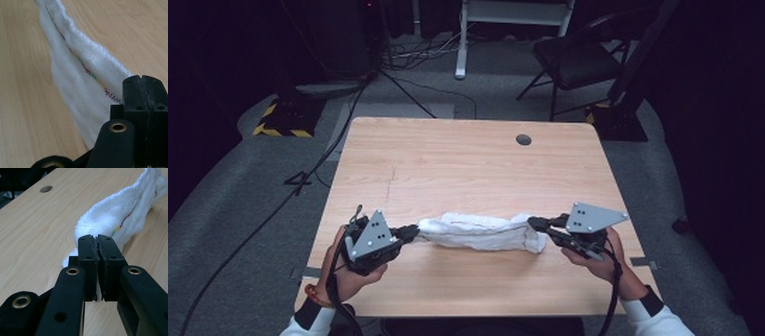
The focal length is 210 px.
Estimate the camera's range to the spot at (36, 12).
17.1 inches
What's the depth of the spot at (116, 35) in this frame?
16.4 inches
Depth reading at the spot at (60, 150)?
10.0 inches
